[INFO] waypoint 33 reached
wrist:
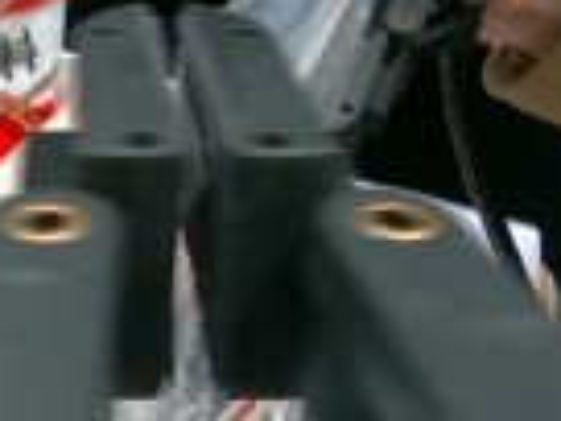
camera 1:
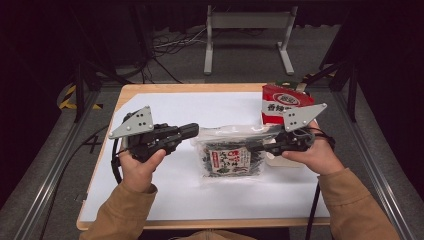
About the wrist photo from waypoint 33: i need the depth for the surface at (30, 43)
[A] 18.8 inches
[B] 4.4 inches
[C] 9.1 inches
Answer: [A] 18.8 inches
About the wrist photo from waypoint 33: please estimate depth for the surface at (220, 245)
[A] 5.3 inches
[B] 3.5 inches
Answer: [B] 3.5 inches
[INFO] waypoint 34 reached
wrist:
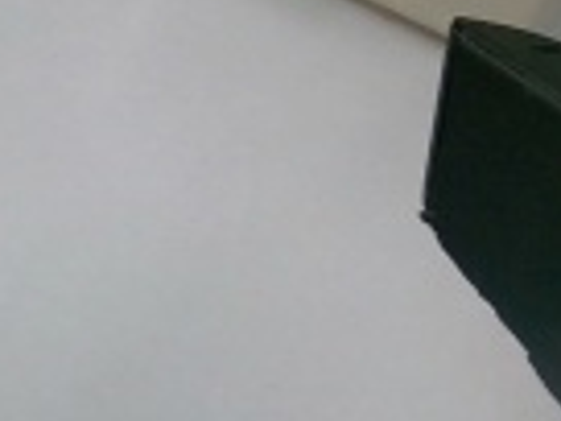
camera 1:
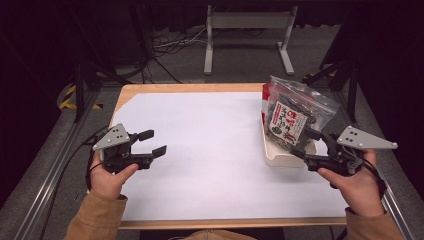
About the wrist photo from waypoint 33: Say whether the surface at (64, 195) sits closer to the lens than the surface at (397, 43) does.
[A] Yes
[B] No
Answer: [A] Yes
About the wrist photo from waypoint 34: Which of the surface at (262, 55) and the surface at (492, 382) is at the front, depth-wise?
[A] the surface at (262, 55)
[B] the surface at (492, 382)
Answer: [B] the surface at (492, 382)
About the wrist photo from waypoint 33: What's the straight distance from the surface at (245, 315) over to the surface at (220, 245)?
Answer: 0.3 inches
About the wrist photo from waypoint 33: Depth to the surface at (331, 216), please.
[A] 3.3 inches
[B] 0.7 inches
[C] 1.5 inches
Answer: [A] 3.3 inches
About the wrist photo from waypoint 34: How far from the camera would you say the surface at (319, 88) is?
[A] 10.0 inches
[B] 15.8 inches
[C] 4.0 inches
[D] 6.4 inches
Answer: [B] 15.8 inches
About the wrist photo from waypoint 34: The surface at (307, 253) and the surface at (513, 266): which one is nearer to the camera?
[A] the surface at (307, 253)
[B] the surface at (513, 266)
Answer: [B] the surface at (513, 266)
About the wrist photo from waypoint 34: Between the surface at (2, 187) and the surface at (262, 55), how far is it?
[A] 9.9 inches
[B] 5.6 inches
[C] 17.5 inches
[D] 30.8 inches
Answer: [B] 5.6 inches
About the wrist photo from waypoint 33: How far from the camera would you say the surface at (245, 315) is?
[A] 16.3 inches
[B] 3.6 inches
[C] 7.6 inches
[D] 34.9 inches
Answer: [B] 3.6 inches
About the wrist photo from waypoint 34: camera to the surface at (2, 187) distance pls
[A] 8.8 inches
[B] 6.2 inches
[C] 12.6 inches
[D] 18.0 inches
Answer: [C] 12.6 inches
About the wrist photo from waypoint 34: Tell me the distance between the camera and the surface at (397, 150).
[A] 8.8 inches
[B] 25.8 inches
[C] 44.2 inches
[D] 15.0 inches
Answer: [D] 15.0 inches
